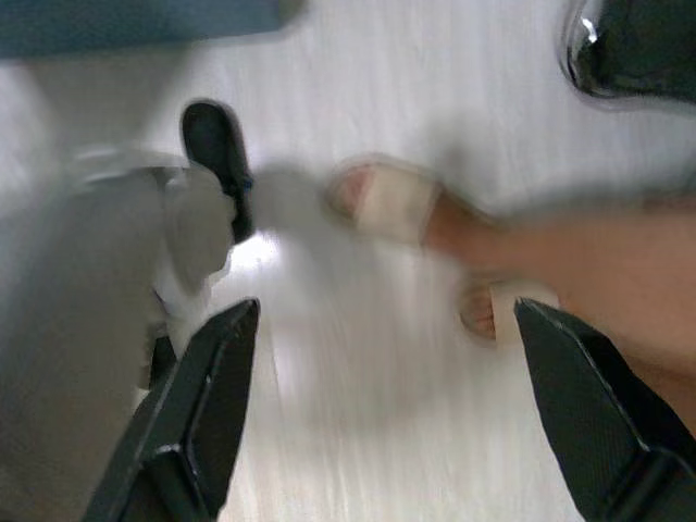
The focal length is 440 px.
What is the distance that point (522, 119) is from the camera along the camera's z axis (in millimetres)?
652

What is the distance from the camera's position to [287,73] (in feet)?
2.039

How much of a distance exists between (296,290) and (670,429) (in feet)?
2.061

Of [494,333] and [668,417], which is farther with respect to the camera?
[494,333]

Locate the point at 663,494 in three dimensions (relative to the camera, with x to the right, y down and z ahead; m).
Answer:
(0.052, 0.039, 0.073)

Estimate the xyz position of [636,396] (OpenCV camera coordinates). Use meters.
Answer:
(0.049, 0.024, 0.075)

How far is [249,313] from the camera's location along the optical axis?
10.6 cm

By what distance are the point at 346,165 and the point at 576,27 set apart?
35.5 cm

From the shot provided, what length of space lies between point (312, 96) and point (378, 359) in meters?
0.411

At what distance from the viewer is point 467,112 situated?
64.4 cm

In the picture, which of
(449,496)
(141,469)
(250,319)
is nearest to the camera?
(141,469)

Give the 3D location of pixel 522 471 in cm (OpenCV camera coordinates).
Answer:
(30.4, 36.7, 75.9)

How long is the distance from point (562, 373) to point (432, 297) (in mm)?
617

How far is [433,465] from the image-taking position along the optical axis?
74.9 centimetres

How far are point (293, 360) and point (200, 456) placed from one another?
65.5cm

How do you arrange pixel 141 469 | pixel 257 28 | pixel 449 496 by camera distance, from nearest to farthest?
pixel 141 469, pixel 257 28, pixel 449 496

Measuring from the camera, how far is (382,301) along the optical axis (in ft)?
2.261

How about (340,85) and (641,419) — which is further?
(340,85)

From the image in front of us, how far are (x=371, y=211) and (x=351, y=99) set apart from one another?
177 mm

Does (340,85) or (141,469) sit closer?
(141,469)

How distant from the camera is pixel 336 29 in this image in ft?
2.011

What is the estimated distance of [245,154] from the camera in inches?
24.47

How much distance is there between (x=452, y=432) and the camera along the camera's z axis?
0.740m
